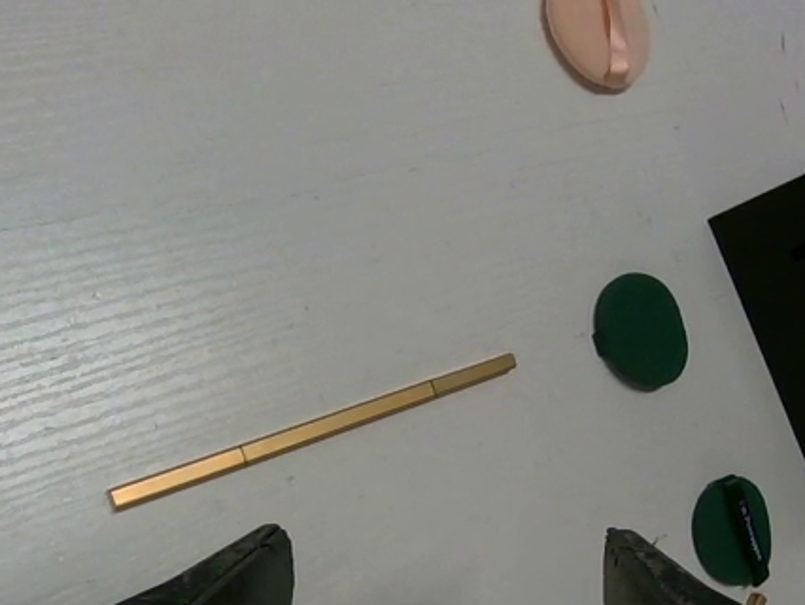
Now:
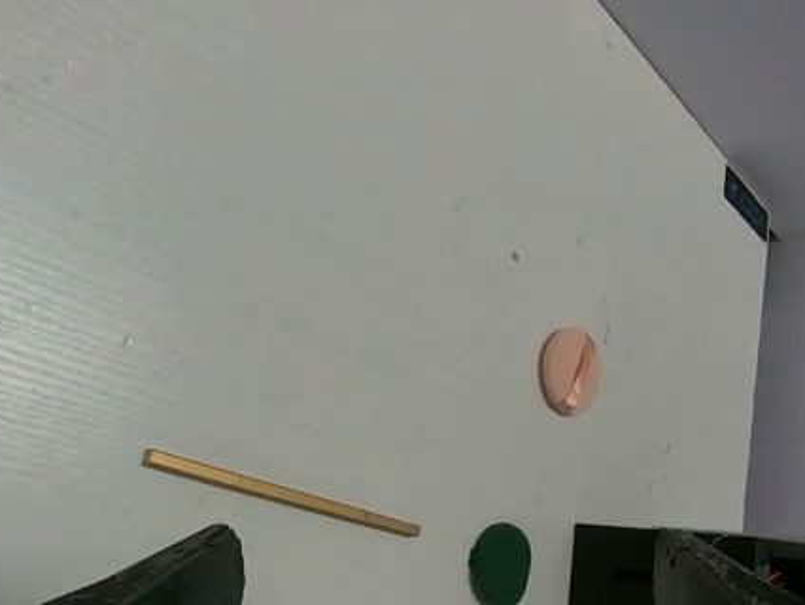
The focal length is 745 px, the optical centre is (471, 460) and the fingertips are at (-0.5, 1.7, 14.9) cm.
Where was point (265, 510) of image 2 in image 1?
[302, 461]
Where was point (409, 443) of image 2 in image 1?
[435, 260]
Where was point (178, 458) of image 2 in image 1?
[149, 478]
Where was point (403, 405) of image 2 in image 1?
[398, 217]
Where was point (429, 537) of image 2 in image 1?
[531, 358]
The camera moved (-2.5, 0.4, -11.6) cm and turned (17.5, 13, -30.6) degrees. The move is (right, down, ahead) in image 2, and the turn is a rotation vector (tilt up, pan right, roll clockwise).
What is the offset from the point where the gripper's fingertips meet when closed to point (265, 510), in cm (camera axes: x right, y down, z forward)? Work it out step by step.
Match in image 1: (302, 461)
Lens distortion: small
With the camera's turn undone = (302, 461) rotated by (-17.5, -13, 30.6) degrees = (73, 548)
Shift in x = 73 - 265 = -192 px
Pixels from centre = 73 - 471 = -398 px
Depth = (focal length * move right - pixels from centre * move ahead) / shift = (745 * (-2.5) - (-398) * (-11.6)) / (-192) = (-1862.5 - 4616.8) / (-192) = -6479.3 / (-192) = 33.7 cm
Right of the camera = (x - centre x) * depth / focal length = (265 - 471) * 33.7 / 745 = -9.3 cm
Down from the camera = (y - centre y) * depth / focal length = (510 - 460) * 33.7 / 745 = 2.3 cm
From the fingertips = (right, down, depth) - fingertips = (-9.3, 2.3, 33.7) - (-0.5, 1.7, 14.9) = (-8.8, 0.6, 18.8) cm
Would closing now pinch that exact spot? no
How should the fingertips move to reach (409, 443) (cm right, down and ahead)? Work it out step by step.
Match in image 1: (435, 260)
Lens distortion: small
With the camera's turn undone = (435, 260) rotated by (-17.5, -13, 30.6) degrees = (320, 446)
Shift in x = 320 - 409 = -89 px
Pixels from centre = 320 - 471 = -151 px
Depth = (focal length * move right - pixels from centre * move ahead) / shift = (745 * (-2.5) - (-151) * (-11.6)) / (-89) = (-1862.5 - 1751.6) / (-89) = -3614.1 / (-89) = 40.6 cm
Right of the camera = (x - centre x) * depth / focal length = (409 - 471) * 40.6 / 745 = -3.4 cm
Down from the camera = (y - centre y) * depth / focal length = (443 - 460) * 40.6 / 745 = -0.9 cm
From the fingertips = (right, down, depth) - fingertips = (-3.4, -0.9, 40.6) - (-0.5, 1.7, 14.9) = (-2.9, -2.6, 25.7) cm
Would closing now pinch that exact spot? no
